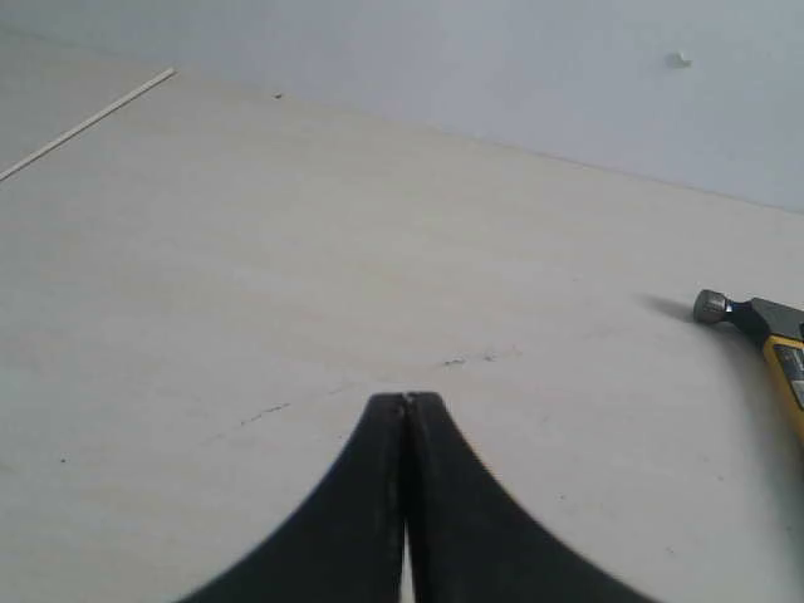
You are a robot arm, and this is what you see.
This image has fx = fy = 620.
the hammer at pixel (754, 315) side-to-side offset from the fingertips	24.8 cm right
forward gap from the jaw tips along the gripper's pointing direction to the hammer at pixel (754, 315)	30.1 cm
